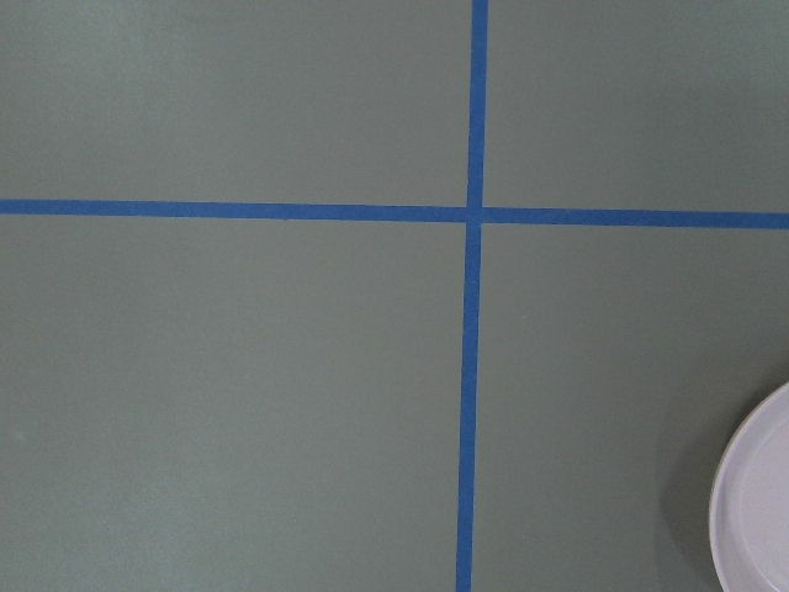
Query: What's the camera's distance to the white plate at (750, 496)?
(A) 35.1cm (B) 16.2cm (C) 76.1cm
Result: A
